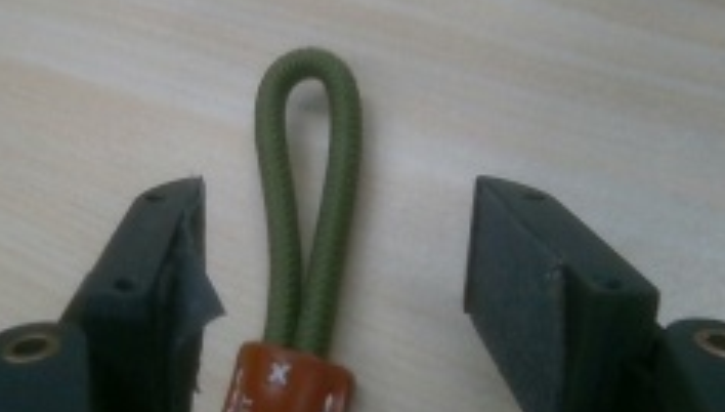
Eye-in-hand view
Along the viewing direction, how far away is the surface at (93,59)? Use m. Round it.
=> Estimated at 0.19 metres.
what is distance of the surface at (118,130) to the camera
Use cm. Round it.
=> It's 18 centimetres away.
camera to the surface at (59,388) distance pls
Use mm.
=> Estimated at 59 millimetres.
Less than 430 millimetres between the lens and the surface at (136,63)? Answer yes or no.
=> yes
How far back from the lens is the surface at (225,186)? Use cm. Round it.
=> 16 centimetres or so.
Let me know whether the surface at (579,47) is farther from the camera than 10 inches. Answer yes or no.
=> no
